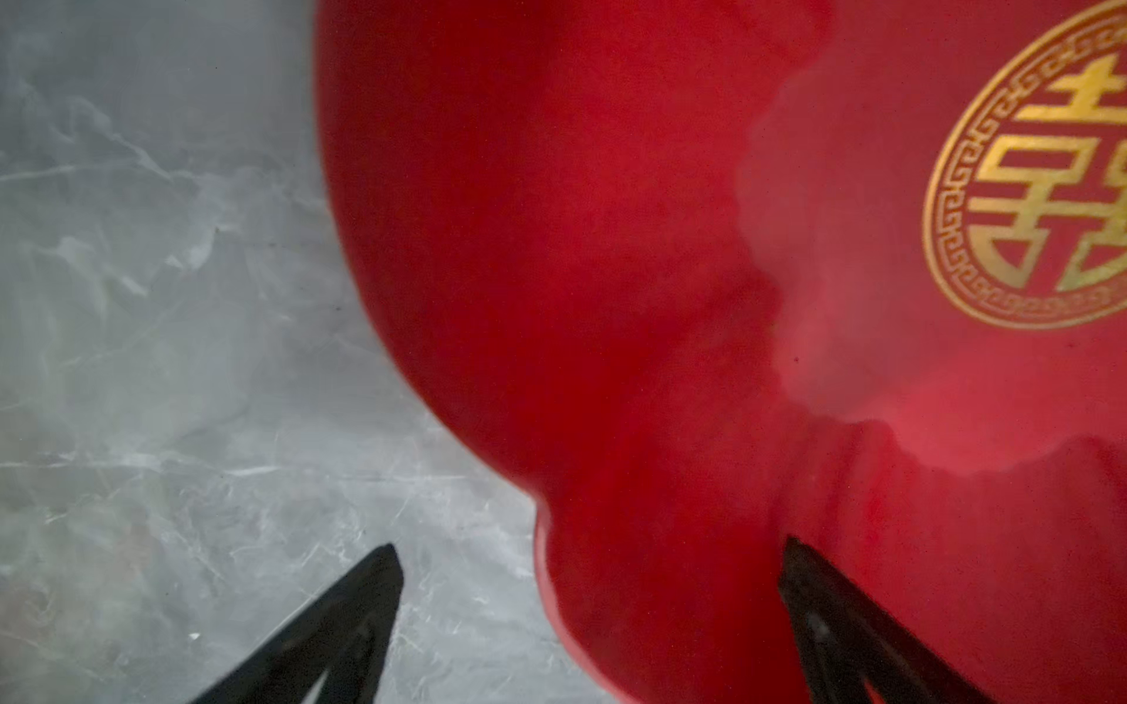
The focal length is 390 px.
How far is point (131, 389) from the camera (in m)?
0.133
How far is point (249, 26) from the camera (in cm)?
8.8
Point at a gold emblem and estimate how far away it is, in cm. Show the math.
Pixel: (1027, 192)
Opposite edges: (1025, 50), (1025, 328)
Size in the image = 328 - 50 = 278 px
Real size ≈ 5.6 cm
Distance = focal length * real size / size in the image = 390 * 5.6 / 278 = 7.9 cm
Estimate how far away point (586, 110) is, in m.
0.087
